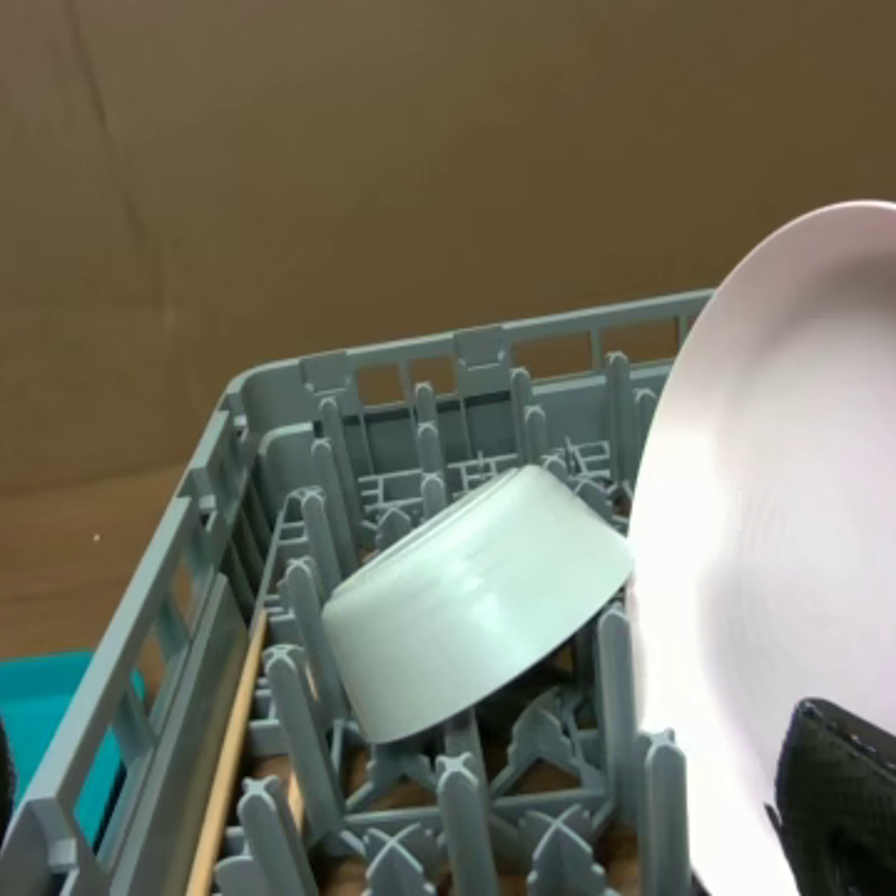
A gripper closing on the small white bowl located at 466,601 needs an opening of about 2.0 inches.
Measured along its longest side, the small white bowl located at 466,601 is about 3.9 inches.
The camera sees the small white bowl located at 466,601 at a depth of 9.4 inches.
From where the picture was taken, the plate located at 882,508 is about 8.3 inches away.
